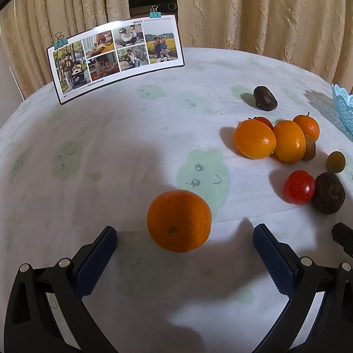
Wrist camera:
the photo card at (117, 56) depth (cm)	27.0
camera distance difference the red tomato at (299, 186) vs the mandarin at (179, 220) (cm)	2.1
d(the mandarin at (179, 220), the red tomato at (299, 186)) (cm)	10.0
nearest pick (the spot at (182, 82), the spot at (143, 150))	spot at (143, 150)
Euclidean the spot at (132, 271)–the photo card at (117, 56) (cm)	37.5
